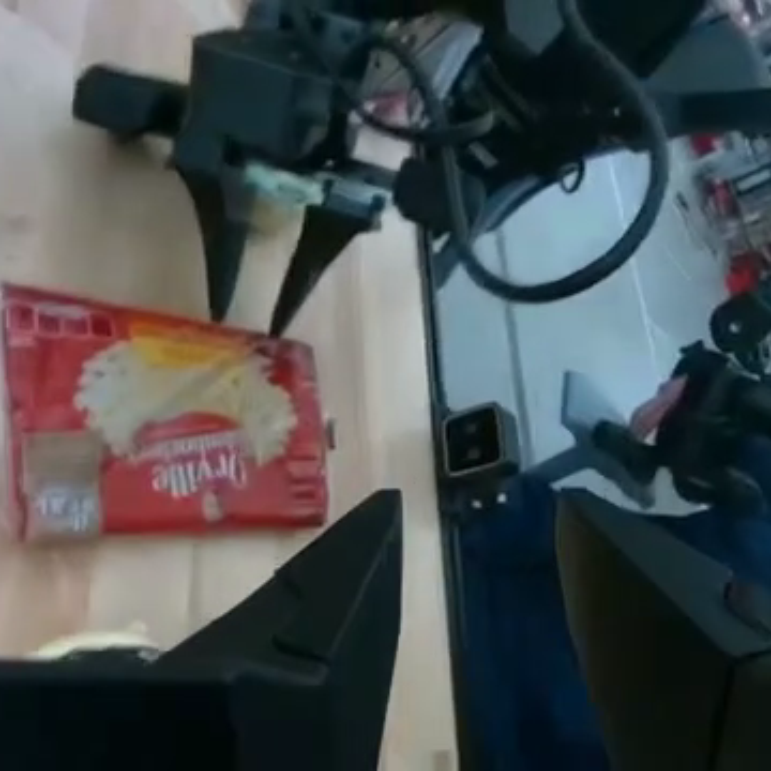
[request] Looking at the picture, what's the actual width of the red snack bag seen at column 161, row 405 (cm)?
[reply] 9.7cm
